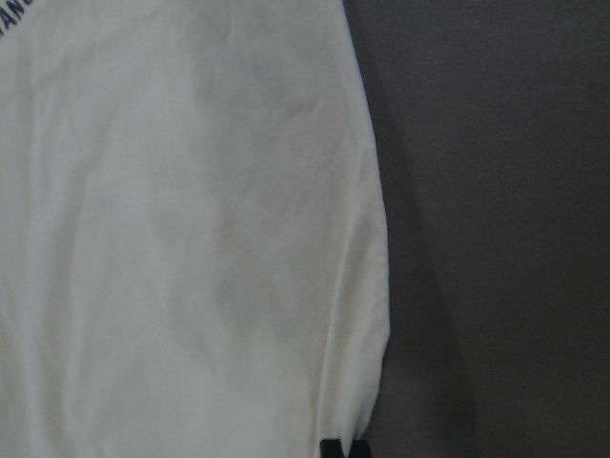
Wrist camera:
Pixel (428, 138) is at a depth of 155 millimetres.
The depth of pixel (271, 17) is 164 millimetres.
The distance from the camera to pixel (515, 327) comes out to 151 millimetres.
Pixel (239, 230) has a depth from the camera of 175 millimetres.
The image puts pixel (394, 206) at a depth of 159 millimetres.
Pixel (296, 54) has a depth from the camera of 163 millimetres.
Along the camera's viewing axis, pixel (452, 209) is 154 millimetres out.
